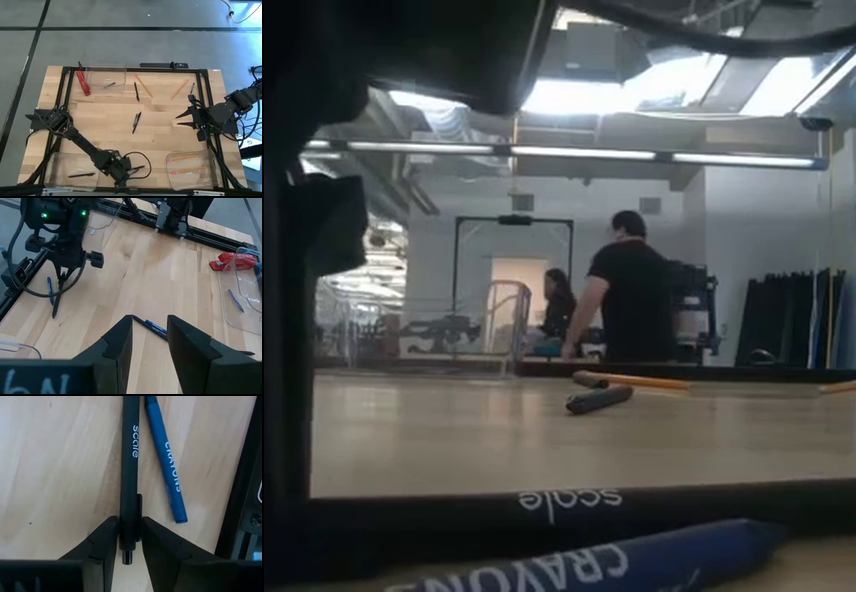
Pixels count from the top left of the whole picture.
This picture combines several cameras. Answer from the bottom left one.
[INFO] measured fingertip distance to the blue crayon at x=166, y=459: 1.8 in
